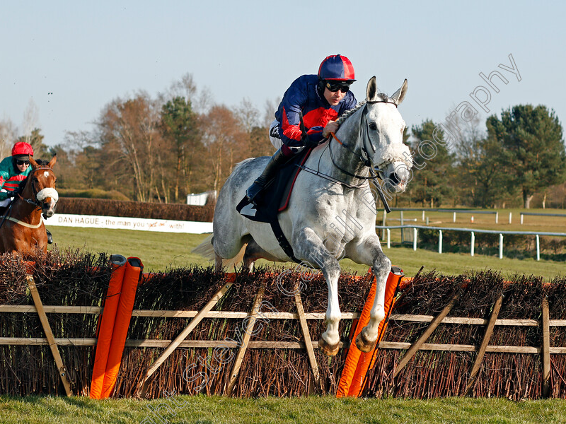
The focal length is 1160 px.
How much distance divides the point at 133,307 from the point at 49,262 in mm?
773

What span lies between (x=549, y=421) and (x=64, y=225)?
3730 centimetres

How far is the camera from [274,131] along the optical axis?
11.0 metres

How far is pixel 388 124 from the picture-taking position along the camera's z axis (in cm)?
770

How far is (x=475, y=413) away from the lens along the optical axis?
9.60 meters

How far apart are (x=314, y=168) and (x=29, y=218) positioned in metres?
6.19

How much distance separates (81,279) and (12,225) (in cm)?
563

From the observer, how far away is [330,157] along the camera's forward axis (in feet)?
29.5

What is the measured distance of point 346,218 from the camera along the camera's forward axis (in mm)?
8717

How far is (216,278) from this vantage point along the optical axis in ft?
31.3

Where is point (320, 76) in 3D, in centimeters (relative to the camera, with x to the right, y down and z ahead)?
(30, -108, 926)

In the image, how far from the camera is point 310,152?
9632 mm

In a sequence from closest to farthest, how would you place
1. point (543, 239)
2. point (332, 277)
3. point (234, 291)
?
1. point (332, 277)
2. point (234, 291)
3. point (543, 239)

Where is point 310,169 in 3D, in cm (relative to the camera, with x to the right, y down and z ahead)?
(22, -34, 919)

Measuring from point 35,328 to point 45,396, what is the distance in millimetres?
543

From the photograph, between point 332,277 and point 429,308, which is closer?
point 332,277

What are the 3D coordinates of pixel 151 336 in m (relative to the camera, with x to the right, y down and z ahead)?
(-1.08, 1.03, 9.54)

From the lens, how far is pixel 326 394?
10.2 metres

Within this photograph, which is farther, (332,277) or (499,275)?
(499,275)

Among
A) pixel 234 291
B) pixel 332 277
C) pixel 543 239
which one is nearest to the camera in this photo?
pixel 332 277

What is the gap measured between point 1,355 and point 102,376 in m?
0.80

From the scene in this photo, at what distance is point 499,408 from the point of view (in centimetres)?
1001

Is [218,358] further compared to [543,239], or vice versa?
[543,239]
